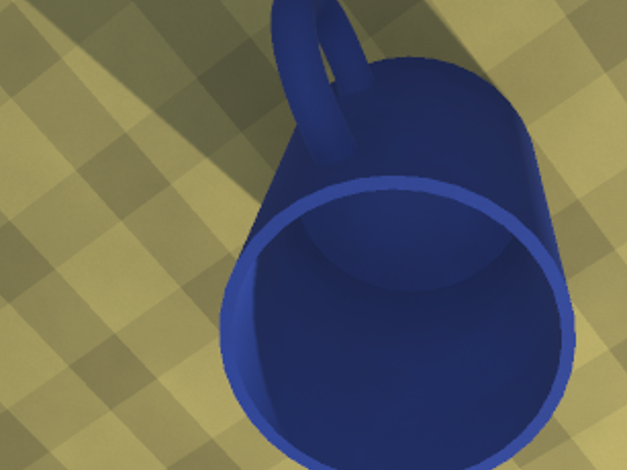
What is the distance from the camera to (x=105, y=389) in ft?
1.197

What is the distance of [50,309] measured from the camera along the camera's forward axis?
35.5 centimetres

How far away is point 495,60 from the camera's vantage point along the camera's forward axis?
12.04 inches

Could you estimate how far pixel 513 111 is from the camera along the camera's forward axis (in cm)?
30.5

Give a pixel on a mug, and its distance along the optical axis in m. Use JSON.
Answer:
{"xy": [395, 280], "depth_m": 0.333}

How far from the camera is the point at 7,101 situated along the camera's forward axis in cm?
32.8

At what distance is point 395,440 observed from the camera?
0.852 feet

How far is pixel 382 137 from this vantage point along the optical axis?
0.787 ft
